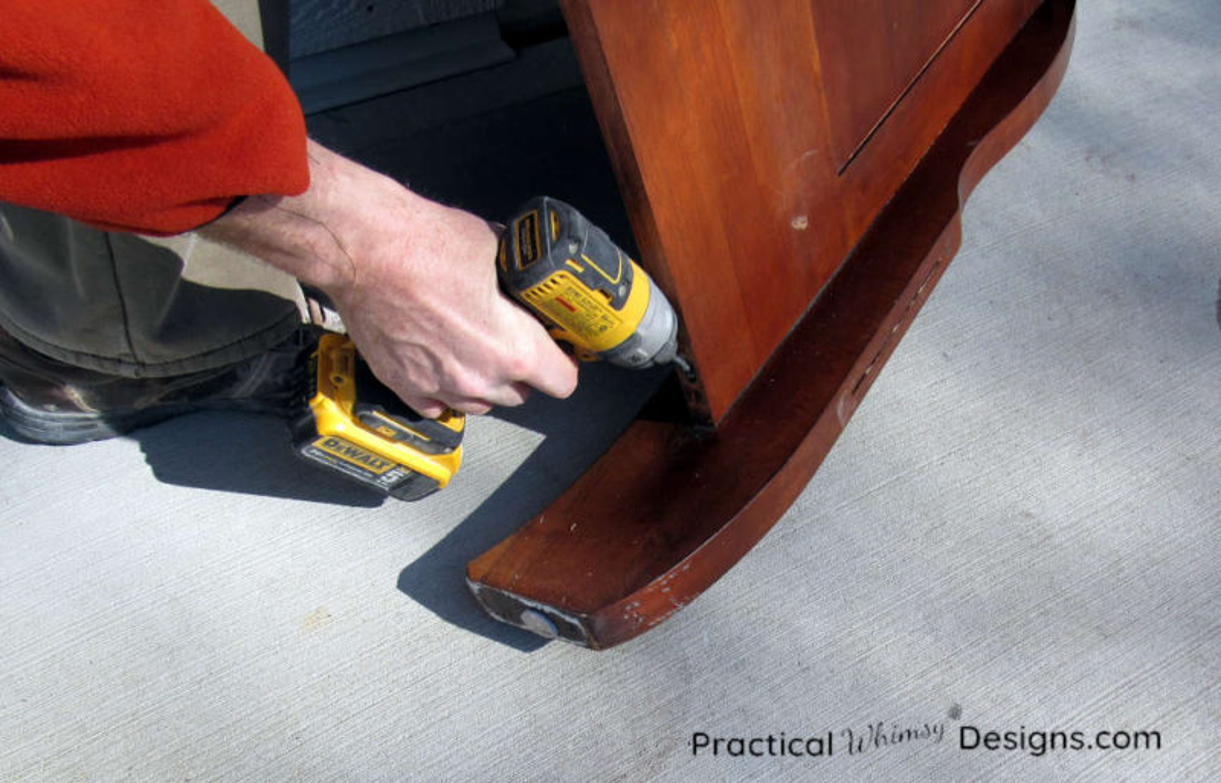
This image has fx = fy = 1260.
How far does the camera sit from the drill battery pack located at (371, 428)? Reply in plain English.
From the viewpoint of this photo, the drill battery pack located at (371, 428) is 70.6 cm away.
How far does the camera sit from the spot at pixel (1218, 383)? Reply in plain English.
From the look of it, the spot at pixel (1218, 383) is 79.9 cm from the camera.
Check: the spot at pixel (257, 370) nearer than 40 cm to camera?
No
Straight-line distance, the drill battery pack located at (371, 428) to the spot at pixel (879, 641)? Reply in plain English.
Measured in 3D, the distance from the drill battery pack located at (371, 428) to the spot at pixel (879, 641) is 30.7 cm.
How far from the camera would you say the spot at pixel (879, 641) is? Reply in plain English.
From the viewpoint of this photo, the spot at pixel (879, 641) is 70.2 cm away.
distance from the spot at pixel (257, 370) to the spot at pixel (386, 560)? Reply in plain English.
The distance of the spot at pixel (257, 370) from the spot at pixel (386, 560) is about 15.7 cm.
